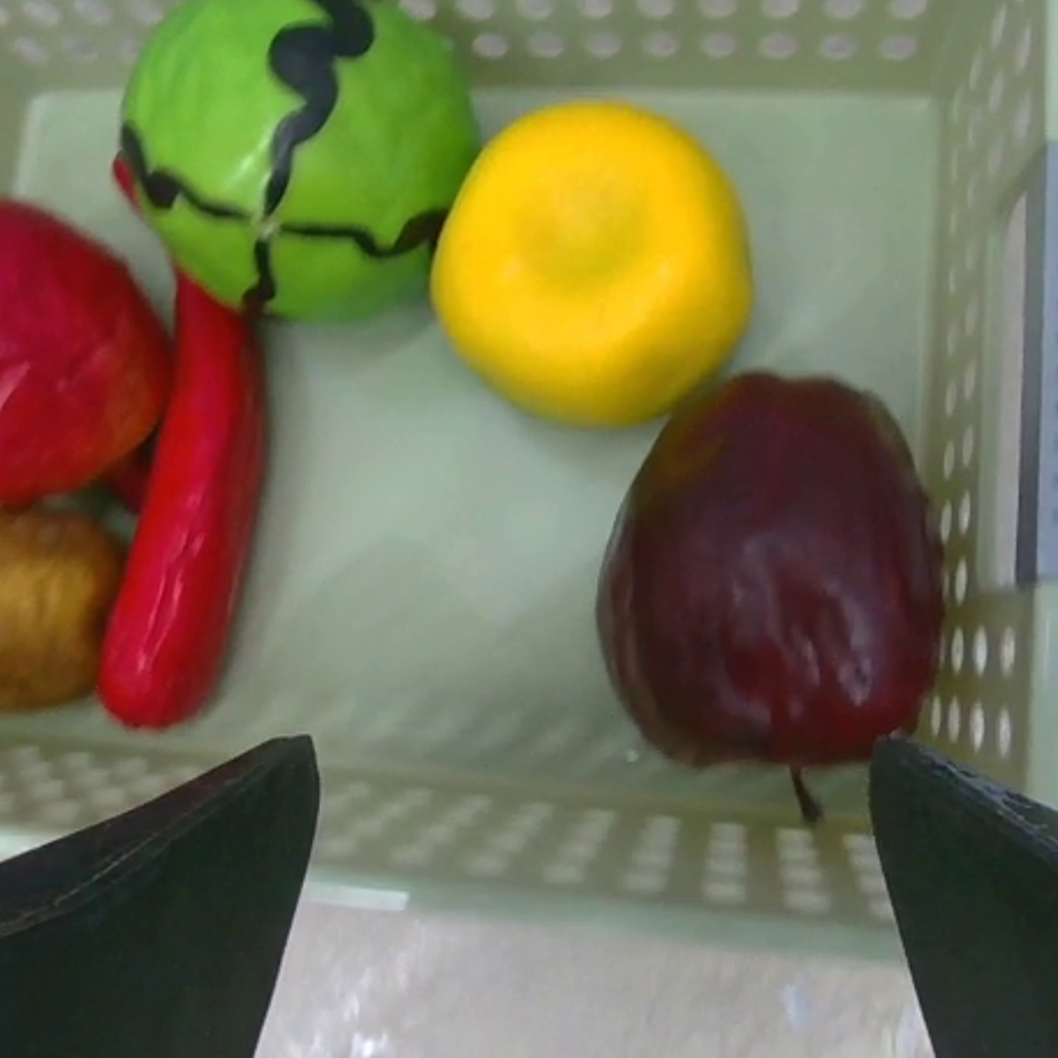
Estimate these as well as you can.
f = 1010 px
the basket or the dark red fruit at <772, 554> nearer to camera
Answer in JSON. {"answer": "dark red fruit"}
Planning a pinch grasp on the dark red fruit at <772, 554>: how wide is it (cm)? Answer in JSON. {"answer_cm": 6.9}
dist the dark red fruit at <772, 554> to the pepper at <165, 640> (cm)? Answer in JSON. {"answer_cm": 14.7}
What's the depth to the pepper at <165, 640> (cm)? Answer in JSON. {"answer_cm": 23.9}
